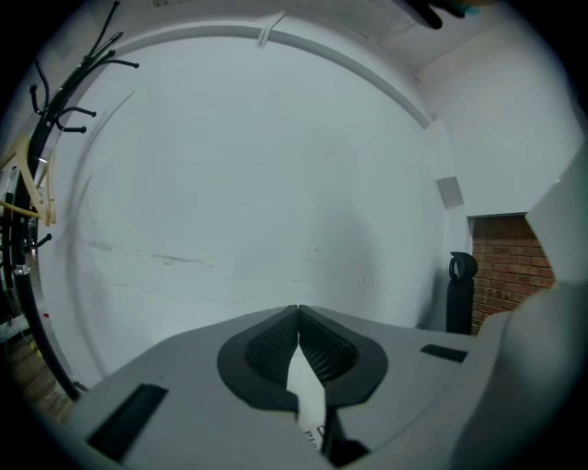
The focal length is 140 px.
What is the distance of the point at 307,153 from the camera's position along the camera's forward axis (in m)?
0.381

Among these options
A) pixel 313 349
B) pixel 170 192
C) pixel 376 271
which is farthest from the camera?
pixel 376 271

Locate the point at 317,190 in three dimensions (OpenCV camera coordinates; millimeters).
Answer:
(63, -130, 388)

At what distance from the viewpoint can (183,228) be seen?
281 mm

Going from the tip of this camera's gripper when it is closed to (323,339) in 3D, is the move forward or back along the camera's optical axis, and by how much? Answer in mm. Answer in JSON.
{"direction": "back", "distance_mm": 37}

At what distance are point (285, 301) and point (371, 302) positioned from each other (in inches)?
13.12

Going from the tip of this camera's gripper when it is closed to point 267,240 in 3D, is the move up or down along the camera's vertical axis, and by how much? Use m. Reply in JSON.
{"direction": "up", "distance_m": 0.042}

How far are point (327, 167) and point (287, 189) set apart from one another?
155 mm

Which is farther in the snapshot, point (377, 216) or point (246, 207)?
point (377, 216)

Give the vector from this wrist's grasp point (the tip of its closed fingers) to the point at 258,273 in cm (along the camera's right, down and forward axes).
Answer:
(-10.0, 4.1, 22.4)

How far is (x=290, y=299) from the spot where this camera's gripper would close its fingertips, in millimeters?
277

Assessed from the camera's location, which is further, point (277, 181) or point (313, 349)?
point (277, 181)

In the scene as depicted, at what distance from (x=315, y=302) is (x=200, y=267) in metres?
0.322

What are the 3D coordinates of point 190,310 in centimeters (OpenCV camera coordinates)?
(-26.7, 19.2, 27.9)

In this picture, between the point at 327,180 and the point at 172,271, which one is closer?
the point at 172,271

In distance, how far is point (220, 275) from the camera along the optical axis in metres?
0.306

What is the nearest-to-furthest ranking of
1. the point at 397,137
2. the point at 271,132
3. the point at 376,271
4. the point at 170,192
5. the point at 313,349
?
1. the point at 313,349
2. the point at 170,192
3. the point at 271,132
4. the point at 376,271
5. the point at 397,137

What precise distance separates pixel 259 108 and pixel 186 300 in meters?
0.585

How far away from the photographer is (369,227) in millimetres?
447

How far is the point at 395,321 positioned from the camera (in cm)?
50.7

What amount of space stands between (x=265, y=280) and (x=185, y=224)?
24.3 centimetres

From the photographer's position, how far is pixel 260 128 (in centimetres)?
33.9

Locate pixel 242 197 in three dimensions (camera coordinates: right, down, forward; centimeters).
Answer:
(-13.3, -9.3, 32.5)

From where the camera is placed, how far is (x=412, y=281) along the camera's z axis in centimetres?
54.3

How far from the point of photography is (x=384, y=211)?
47.4 cm

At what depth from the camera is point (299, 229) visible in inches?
14.54

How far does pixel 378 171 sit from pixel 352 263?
1.238ft
